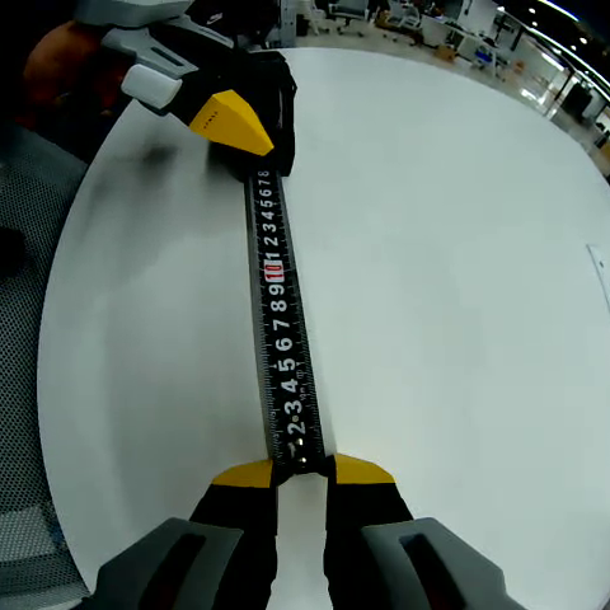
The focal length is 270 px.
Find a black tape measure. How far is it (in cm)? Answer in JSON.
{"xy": [281, 339], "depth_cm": 12.1}
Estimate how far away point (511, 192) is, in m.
0.176
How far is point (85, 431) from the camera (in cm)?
12.2
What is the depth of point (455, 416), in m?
0.131
